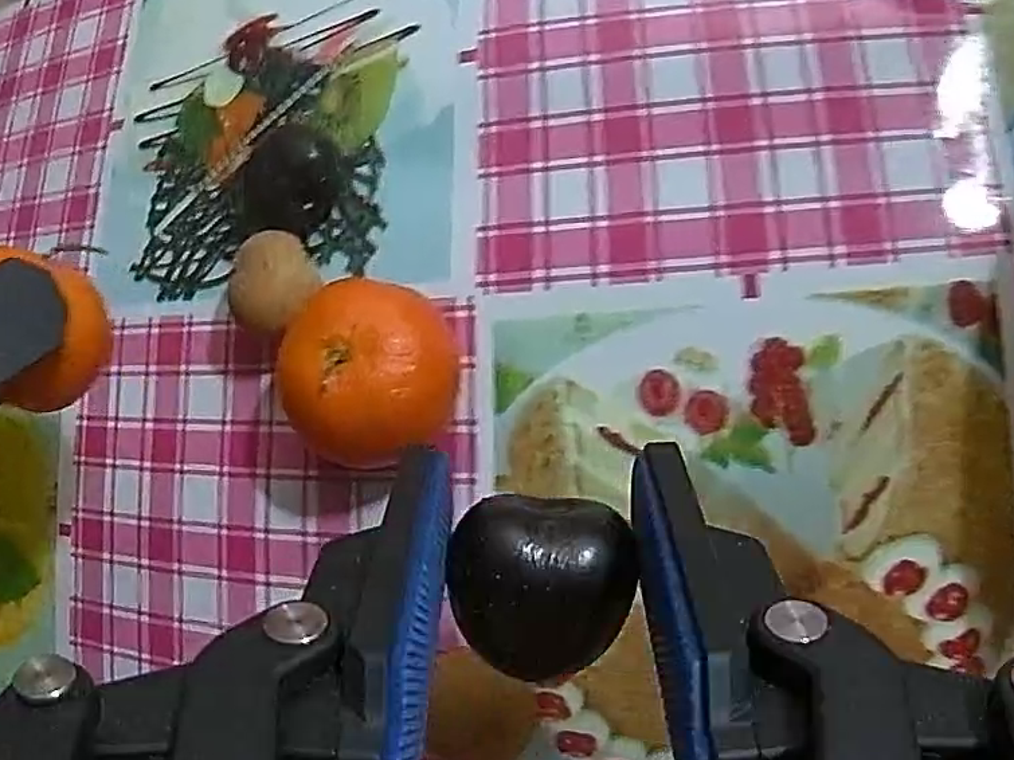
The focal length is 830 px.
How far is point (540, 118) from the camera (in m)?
0.197
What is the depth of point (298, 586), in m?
0.181
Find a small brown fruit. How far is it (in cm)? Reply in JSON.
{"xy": [273, 279], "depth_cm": 17.9}
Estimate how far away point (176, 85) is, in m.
0.232
